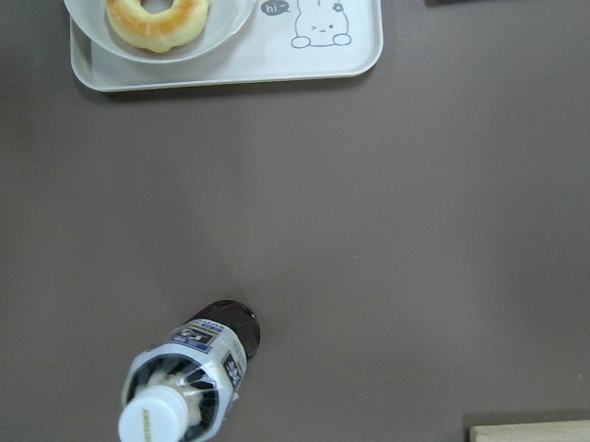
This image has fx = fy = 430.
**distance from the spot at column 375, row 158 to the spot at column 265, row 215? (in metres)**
0.121

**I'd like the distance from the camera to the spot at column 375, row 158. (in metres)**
0.417

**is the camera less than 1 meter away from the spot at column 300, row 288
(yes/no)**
Yes

